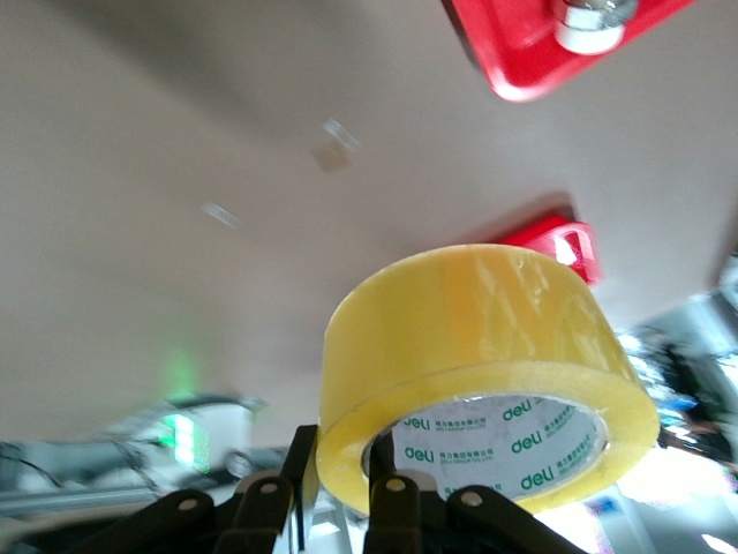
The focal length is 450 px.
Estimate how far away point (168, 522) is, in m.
0.10
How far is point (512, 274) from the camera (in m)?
0.13
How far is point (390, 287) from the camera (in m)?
0.14
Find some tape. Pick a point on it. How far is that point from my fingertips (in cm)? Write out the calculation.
Where the fingertips would meet: pixel (344, 451), depth ≈ 16.4 cm
Tape: pixel (477, 351), depth ≈ 11.4 cm
Ahead = object depth - fingertip depth = 11.4 - 16.4 = -5.0 cm
Right of the fingertips ≈ 3.7 cm
Down from the fingertips ≈ -4.5 cm
Total distance = √(ahead² + right² + down²) = √((-5.0)² + 3.7² + (-4.5)²) = 7.7 cm
